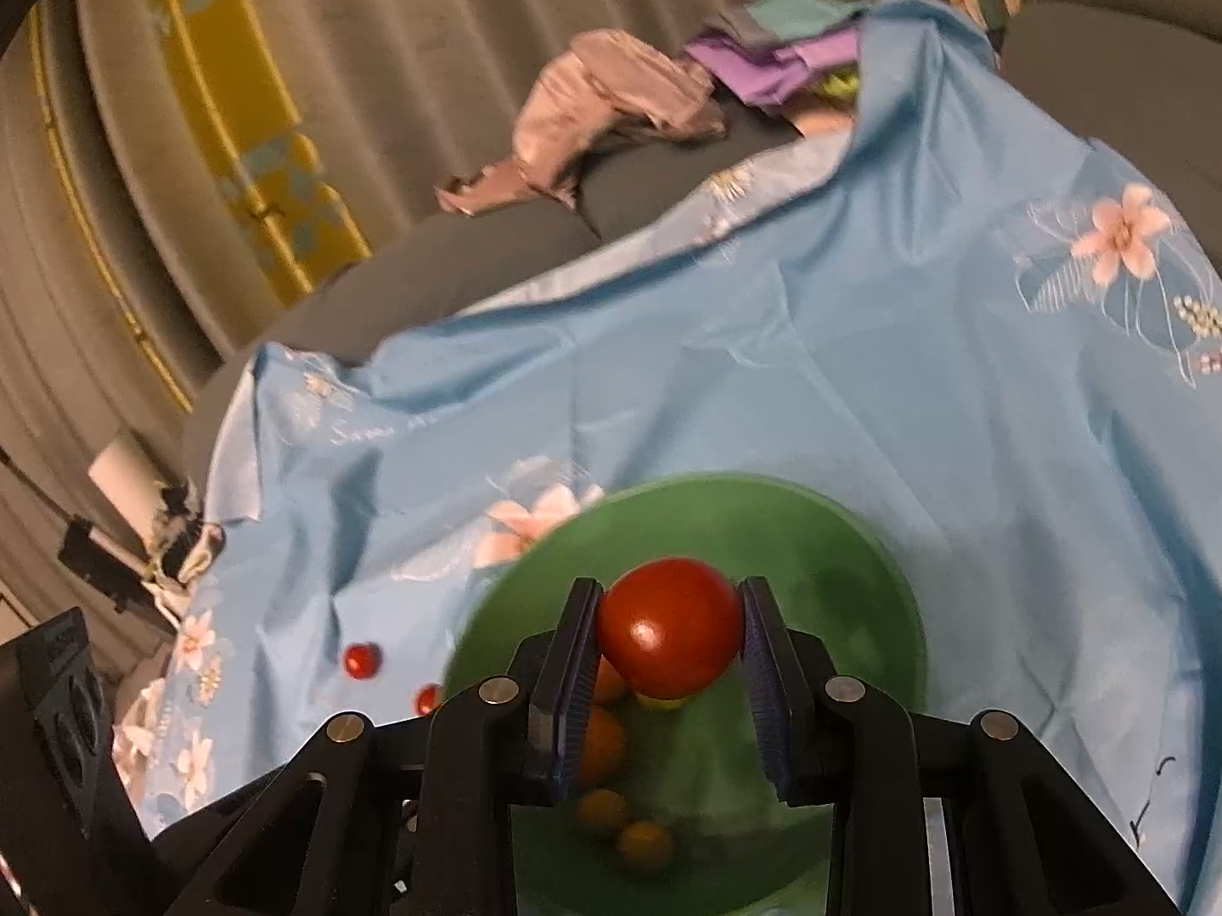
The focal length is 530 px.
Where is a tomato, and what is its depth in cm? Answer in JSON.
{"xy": [667, 616], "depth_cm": 10.1}
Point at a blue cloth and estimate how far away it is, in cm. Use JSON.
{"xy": [955, 321], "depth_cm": 40.0}
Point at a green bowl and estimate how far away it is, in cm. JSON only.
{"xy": [743, 888], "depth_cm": 16.3}
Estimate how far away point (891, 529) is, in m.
0.283
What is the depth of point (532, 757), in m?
0.067
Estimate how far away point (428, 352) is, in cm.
56.6
